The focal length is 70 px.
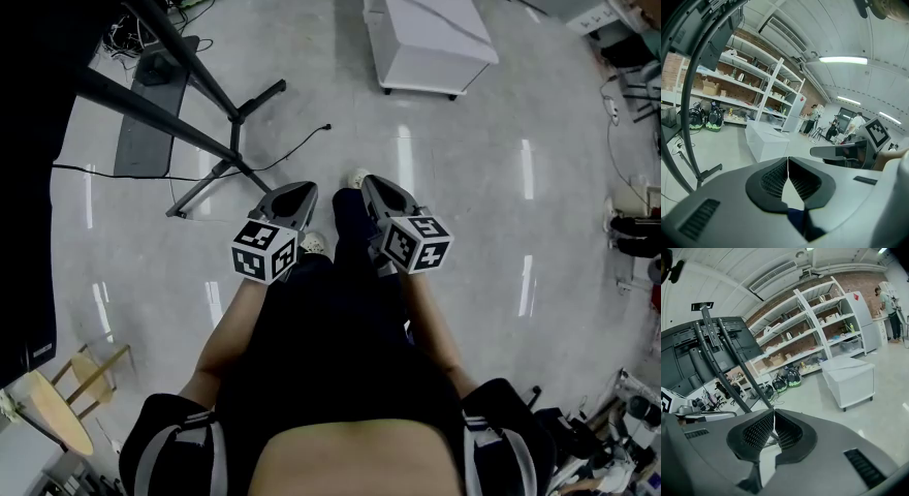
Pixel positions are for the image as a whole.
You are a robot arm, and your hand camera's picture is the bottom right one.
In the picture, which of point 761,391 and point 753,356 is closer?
point 761,391

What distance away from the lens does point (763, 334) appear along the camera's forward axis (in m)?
2.222

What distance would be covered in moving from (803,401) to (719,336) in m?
1.450

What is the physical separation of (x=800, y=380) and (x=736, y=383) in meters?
2.870

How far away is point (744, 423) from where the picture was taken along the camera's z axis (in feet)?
0.203

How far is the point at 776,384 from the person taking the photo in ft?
5.572

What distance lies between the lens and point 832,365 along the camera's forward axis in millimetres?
1109

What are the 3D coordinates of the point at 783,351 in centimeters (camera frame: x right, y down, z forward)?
(-5.0, -70.3, 239.6)

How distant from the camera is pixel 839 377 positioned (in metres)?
0.724

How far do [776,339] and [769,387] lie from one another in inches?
61.22

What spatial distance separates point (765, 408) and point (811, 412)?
98.9cm

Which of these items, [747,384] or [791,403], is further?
[747,384]

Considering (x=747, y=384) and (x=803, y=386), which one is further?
(x=747, y=384)

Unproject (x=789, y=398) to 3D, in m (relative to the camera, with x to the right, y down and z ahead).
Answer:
(0.092, 0.544, 1.504)

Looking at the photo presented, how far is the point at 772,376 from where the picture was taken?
279.2 cm

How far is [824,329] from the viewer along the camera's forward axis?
1.879m

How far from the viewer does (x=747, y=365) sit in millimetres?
2884
